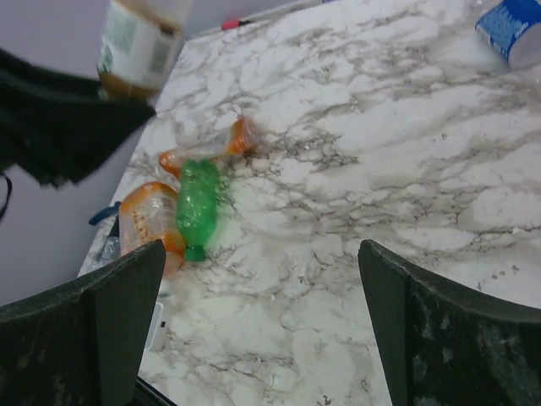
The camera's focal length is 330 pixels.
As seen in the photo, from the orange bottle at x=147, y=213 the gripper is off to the right.
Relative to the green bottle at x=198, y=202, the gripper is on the right.
